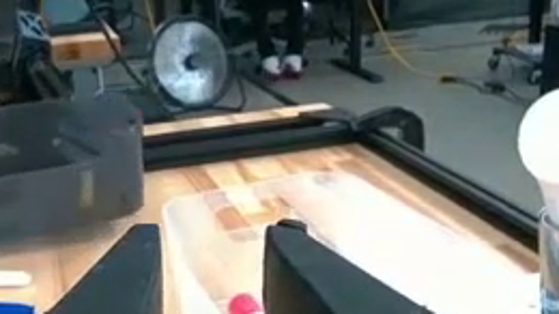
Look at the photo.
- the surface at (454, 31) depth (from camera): 5.18m
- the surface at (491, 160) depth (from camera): 3.23m
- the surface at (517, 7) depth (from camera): 5.27m
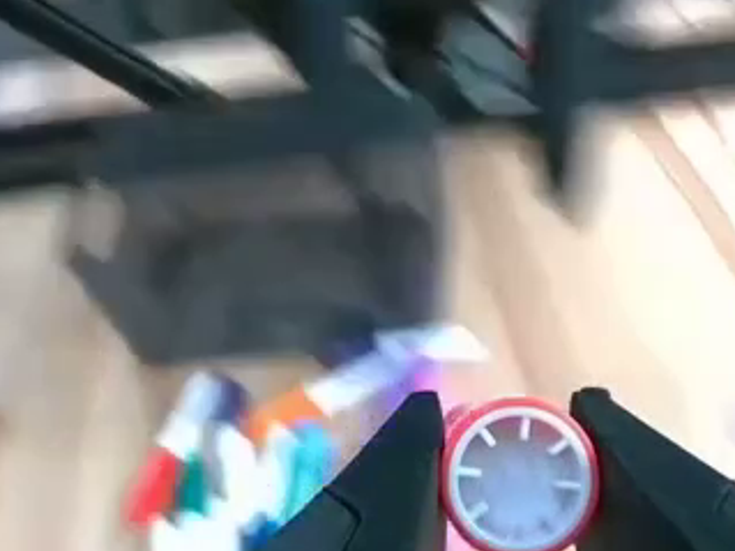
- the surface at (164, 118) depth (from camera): 0.46m
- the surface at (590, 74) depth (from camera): 0.13m
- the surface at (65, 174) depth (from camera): 0.56m
